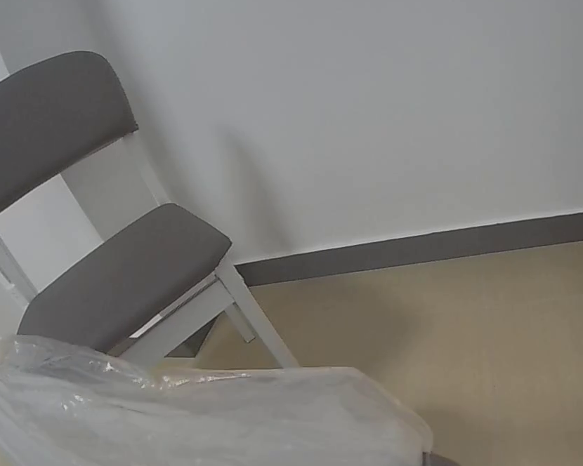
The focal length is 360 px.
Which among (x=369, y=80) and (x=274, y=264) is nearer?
(x=369, y=80)

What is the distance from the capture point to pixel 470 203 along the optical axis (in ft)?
2.676

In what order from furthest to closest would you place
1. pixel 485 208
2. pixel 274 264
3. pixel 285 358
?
pixel 274 264
pixel 485 208
pixel 285 358

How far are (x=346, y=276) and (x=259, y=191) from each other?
0.344 meters

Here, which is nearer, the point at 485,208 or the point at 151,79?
the point at 485,208

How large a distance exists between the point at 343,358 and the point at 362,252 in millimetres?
323

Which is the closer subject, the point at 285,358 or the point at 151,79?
the point at 285,358

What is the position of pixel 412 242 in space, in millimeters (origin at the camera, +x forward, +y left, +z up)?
(932, -319, -22)

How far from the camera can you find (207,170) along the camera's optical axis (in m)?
1.022

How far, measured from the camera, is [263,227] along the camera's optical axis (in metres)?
1.074

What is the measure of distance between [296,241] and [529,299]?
0.652 meters

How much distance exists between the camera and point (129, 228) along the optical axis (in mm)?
742

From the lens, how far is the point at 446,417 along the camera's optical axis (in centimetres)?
56.6

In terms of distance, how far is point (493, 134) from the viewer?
704 mm

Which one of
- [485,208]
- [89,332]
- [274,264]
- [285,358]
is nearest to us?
[89,332]

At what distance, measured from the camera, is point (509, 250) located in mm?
837

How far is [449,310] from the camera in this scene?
2.545ft

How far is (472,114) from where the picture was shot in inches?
27.56

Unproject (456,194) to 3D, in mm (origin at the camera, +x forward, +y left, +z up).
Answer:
(817, -391, 100)

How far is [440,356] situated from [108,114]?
32.37 inches

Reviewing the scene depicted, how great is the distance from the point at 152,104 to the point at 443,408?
3.263ft

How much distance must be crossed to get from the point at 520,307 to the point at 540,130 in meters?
0.406

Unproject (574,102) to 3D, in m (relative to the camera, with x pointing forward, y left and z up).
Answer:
(0.591, -0.570, 0.302)
